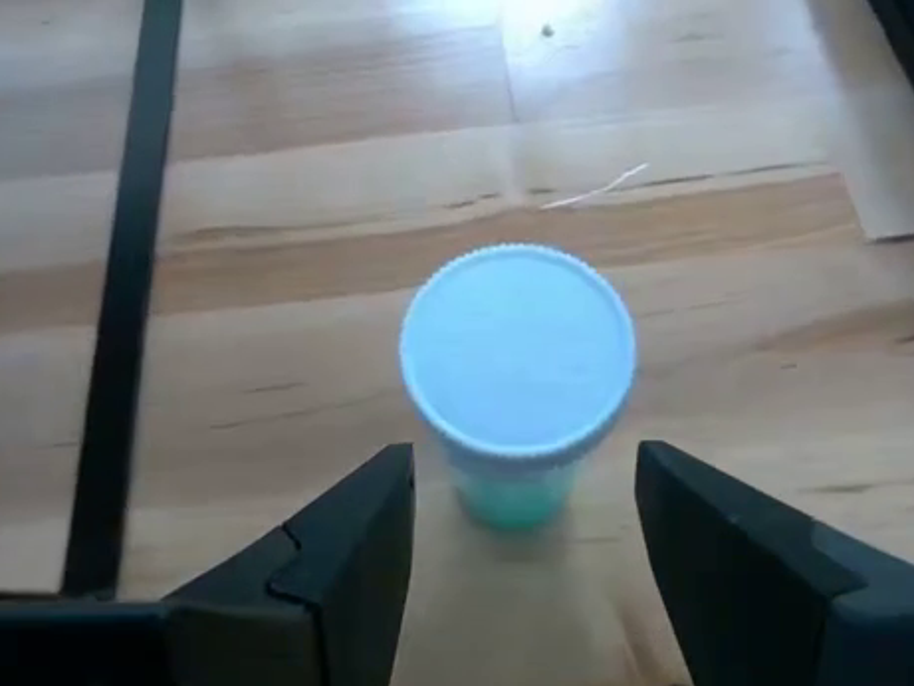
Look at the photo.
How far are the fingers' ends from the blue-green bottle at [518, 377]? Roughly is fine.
0.03 m
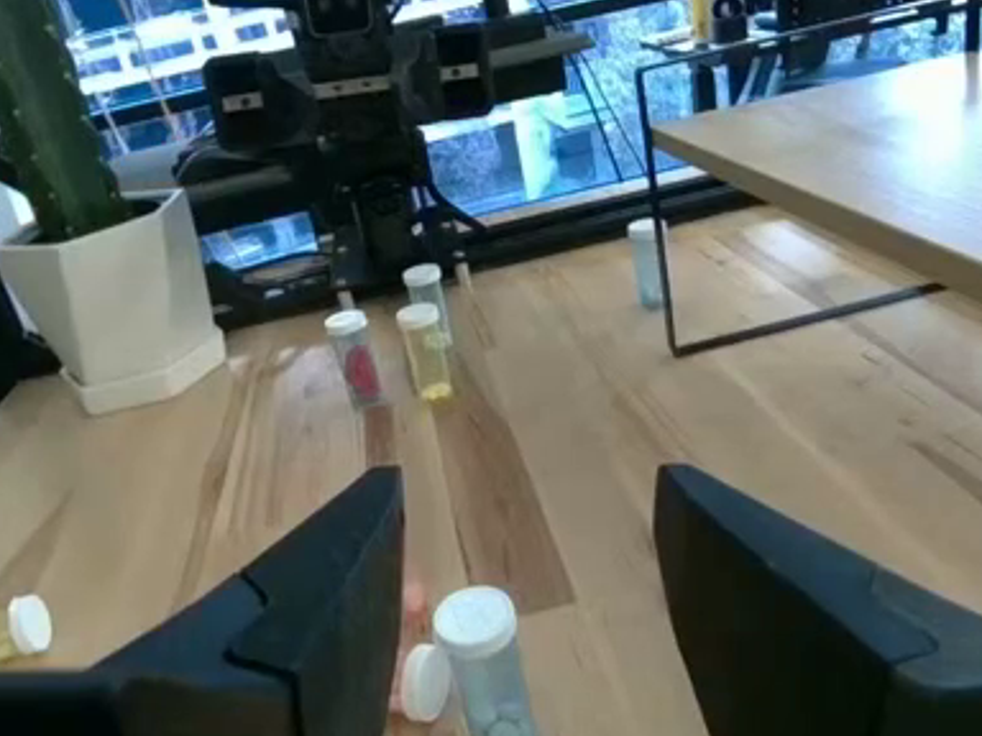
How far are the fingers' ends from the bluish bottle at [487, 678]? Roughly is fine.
0.17 m
